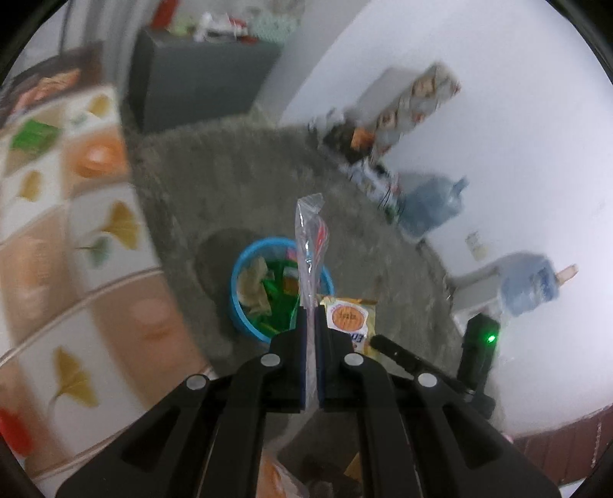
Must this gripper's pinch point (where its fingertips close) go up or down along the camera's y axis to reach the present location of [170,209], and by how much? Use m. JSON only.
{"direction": "up", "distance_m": 0.183}

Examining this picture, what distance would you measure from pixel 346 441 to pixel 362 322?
0.68 meters

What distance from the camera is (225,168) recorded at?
31.27 inches

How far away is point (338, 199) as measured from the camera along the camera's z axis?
3.518ft

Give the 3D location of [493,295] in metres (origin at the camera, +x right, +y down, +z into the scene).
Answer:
(1.114, 0.229, 1.071)

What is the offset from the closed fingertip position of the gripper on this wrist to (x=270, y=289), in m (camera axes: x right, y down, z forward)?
(-0.088, 0.042, 0.431)

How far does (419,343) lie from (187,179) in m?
1.21

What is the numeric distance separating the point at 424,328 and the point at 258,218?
95.5 cm

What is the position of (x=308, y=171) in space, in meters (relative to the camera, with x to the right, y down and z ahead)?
(0.006, -0.403, 1.046)

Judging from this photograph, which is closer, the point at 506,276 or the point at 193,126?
the point at 193,126

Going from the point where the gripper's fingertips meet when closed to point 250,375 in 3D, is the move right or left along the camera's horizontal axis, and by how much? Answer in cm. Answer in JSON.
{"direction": "left", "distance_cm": 1.9}

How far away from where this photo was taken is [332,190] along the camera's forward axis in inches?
42.61

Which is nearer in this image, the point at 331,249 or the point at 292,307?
the point at 292,307

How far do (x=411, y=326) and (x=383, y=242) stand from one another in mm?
439

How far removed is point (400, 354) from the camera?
0.22 metres

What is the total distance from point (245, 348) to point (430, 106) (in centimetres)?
130.8

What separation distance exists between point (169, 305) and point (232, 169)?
76.6 cm

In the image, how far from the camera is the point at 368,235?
1.09 metres

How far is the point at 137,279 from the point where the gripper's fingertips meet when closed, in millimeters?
134

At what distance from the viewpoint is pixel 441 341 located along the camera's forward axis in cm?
111.2

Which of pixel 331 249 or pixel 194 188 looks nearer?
pixel 194 188

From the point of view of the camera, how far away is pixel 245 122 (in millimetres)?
966

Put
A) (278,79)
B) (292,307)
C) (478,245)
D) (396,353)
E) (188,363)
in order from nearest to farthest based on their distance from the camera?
1. (188,363)
2. (396,353)
3. (292,307)
4. (278,79)
5. (478,245)

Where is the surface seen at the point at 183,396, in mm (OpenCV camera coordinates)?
(-39, 44, 57)

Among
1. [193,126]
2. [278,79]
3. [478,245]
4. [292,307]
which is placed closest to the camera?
[292,307]

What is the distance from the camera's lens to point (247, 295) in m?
0.53

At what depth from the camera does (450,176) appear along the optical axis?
1.13 metres
